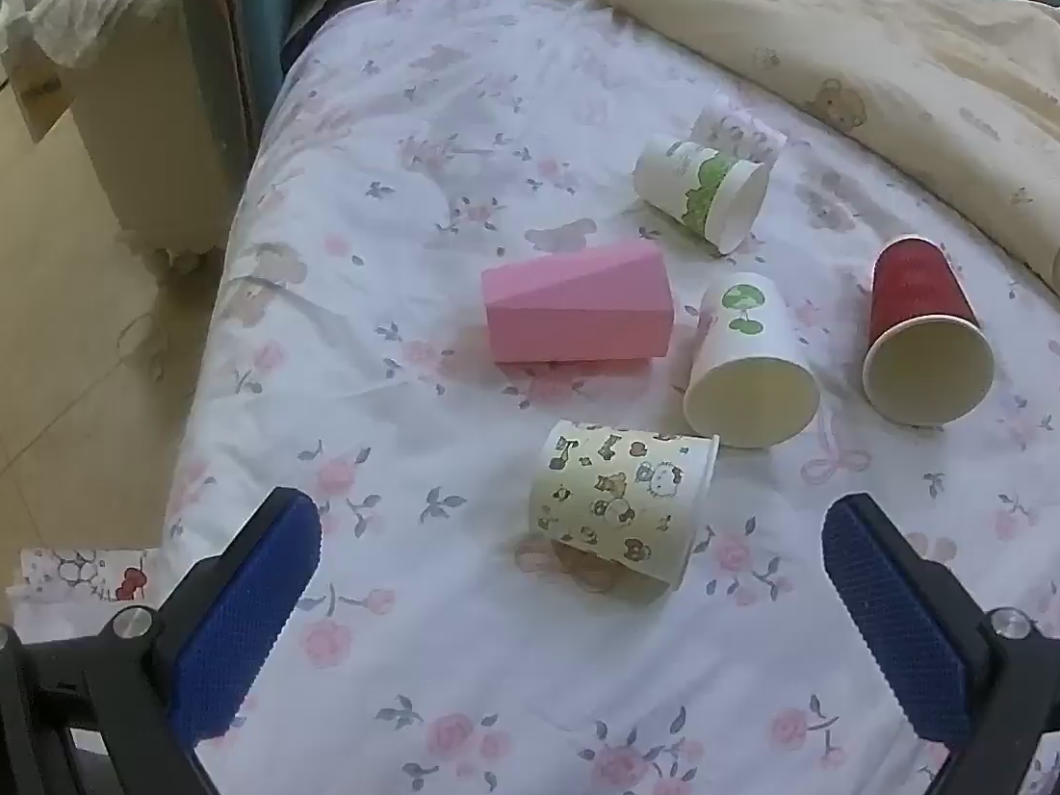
To get the green-banded cup at pixel (704, 192) sharp after focusing on the yellow cartoon-print cup at pixel (622, 510), would the focus have to move closer in?
No
A box must be placed so both the pink square cup at pixel (579, 308) and the red cup at pixel (923, 330) are to its right in the image. Which one should it sit just beside, the pink square cup at pixel (579, 308) or the red cup at pixel (923, 330)?
The pink square cup
If the aim is to nudge the yellow cartoon-print cup at pixel (622, 510) so it ends up nearer the red cup at pixel (923, 330), should the gripper contact the yellow cartoon-print cup at pixel (622, 510) on its right or left side from the camera's perspective?
Left
Would the yellow cartoon-print cup at pixel (622, 510) have a bigger row number than the red cup at pixel (923, 330) in an image array where row 0 is the top?
Yes
Suppose a sound pulse were emitted from the camera. Which would it hit later, the yellow cartoon-print cup at pixel (622, 510) or the green-banded cup at pixel (704, 192)?
The green-banded cup
